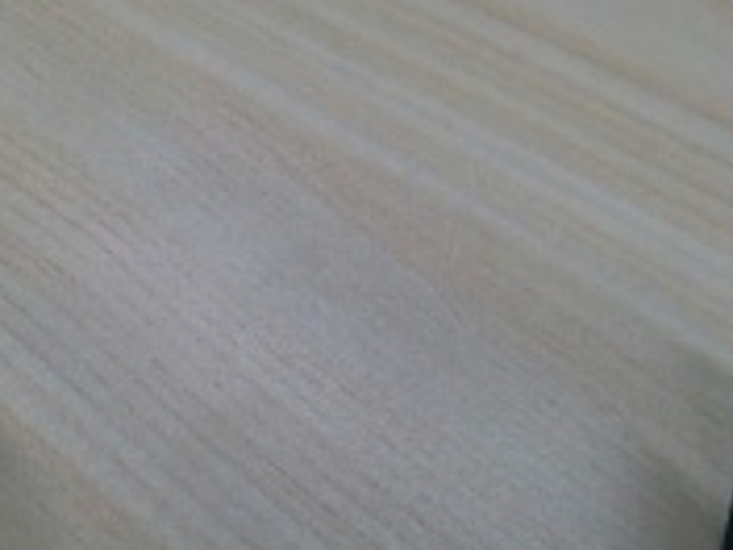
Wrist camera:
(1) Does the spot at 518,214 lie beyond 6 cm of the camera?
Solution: yep
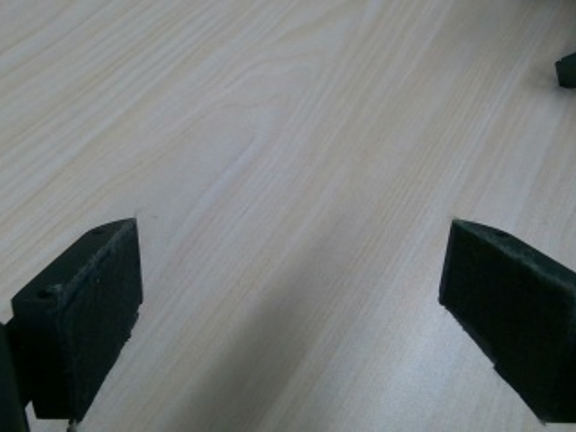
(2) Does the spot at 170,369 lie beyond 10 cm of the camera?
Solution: yep
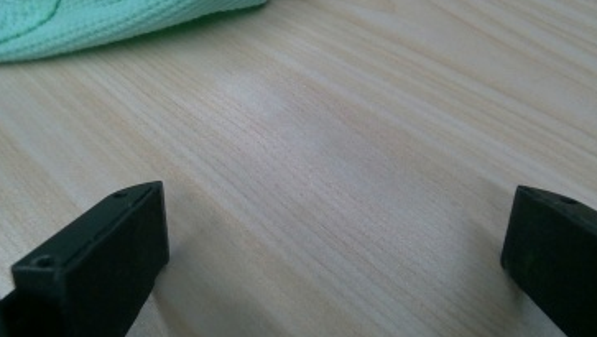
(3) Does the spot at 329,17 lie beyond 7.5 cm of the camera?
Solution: yep
